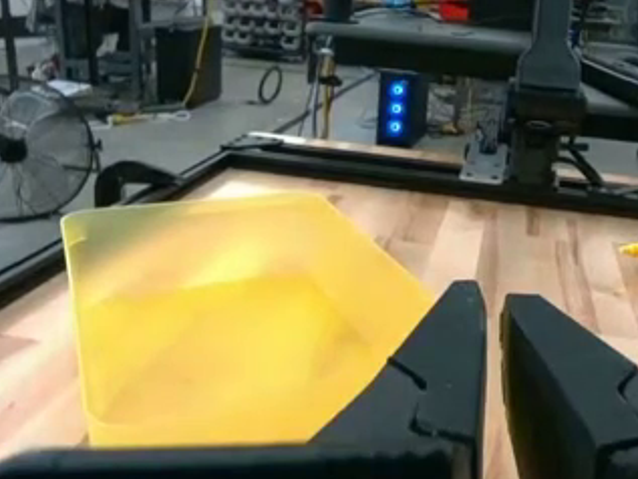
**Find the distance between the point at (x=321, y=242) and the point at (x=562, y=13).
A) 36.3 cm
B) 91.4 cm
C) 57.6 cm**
A

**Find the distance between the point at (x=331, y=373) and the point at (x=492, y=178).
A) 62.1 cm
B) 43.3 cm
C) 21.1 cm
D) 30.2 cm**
B

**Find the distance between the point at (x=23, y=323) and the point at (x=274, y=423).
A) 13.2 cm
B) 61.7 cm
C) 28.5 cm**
C

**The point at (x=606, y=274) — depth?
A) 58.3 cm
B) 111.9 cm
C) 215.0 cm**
A

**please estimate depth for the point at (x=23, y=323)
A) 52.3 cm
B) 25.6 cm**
A

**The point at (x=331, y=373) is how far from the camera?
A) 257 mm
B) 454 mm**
B

